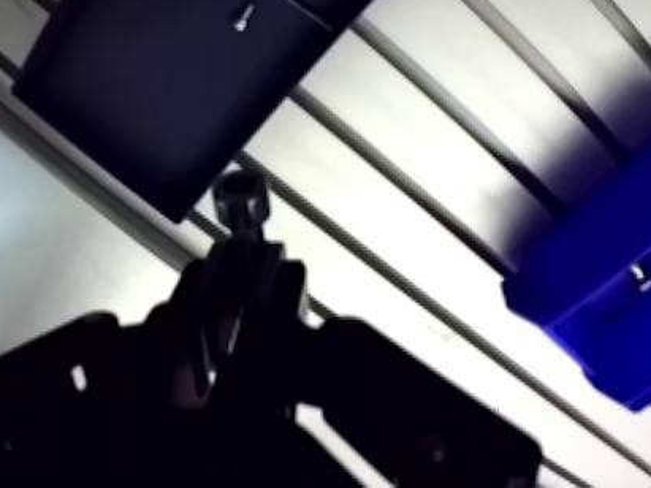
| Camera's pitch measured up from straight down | 30° |
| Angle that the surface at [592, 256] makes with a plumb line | 3° |
